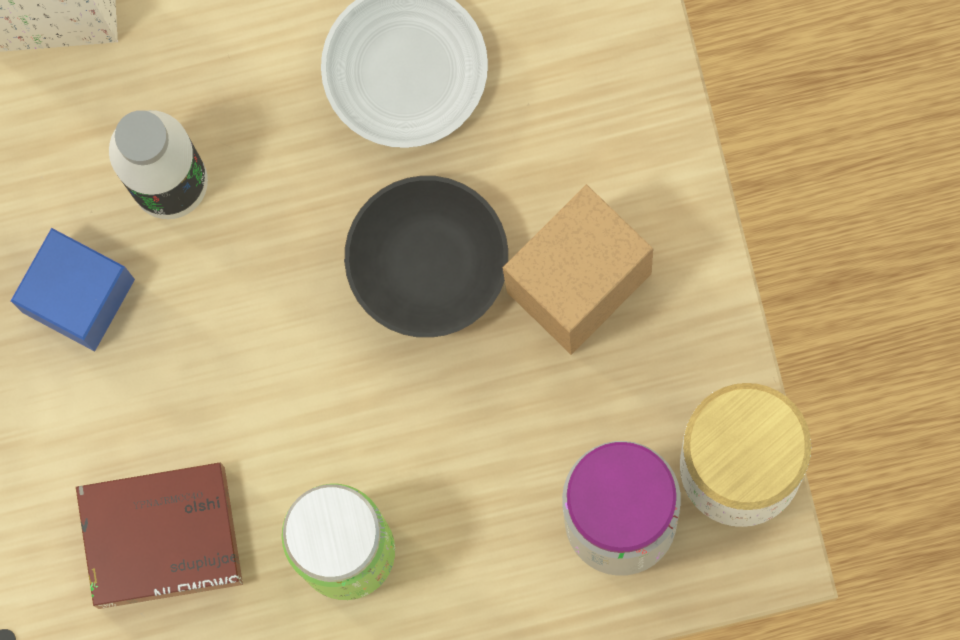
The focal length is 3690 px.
camera depth of the bottle at (158, 164): 216cm
estimated depth of the spot at (493, 286): 224cm
closer to viewer the spot at (744, 153) vs the jar at (621, 507): the jar at (621, 507)
